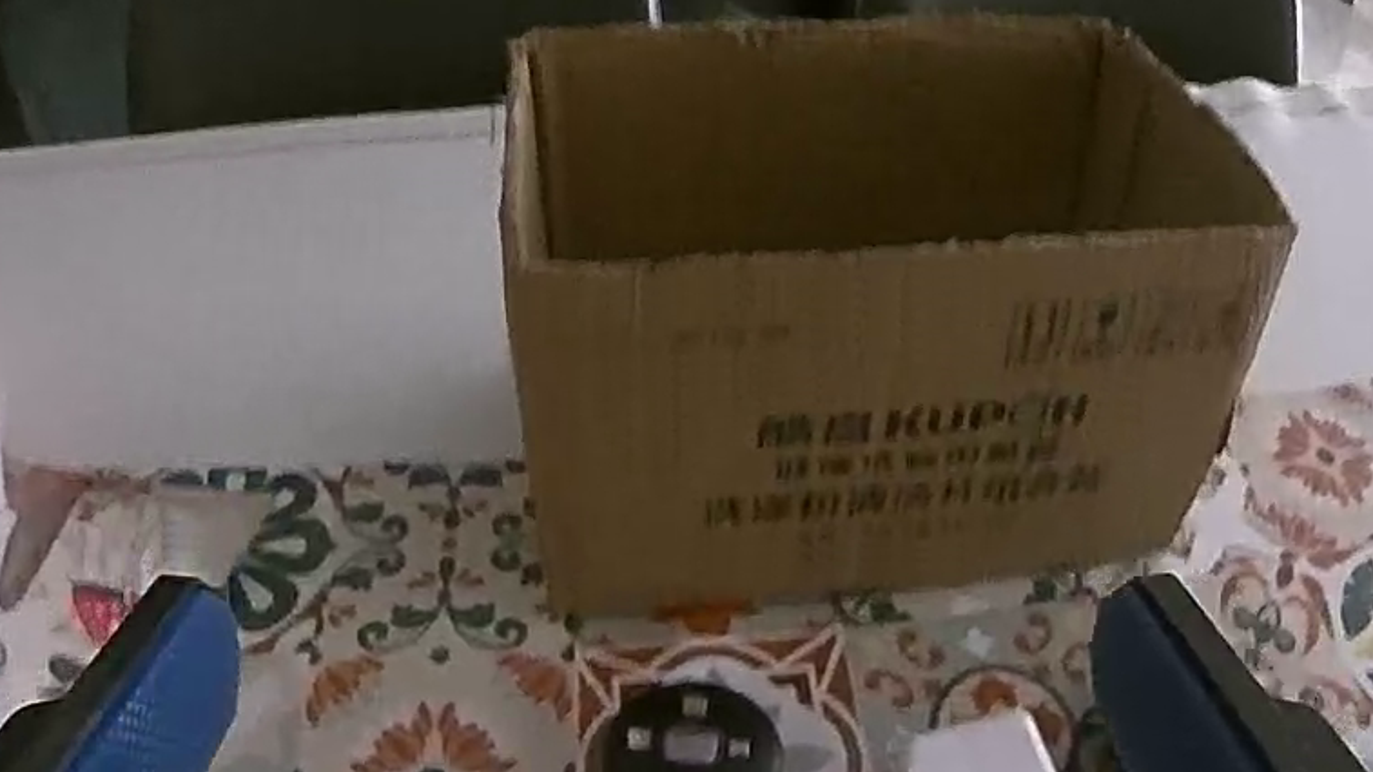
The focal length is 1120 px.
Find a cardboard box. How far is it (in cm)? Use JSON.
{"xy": [887, 434], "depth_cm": 32.4}
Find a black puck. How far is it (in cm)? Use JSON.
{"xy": [686, 756], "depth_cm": 30.4}
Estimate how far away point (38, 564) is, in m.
0.311
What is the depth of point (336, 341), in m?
0.500
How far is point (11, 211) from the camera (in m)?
0.603
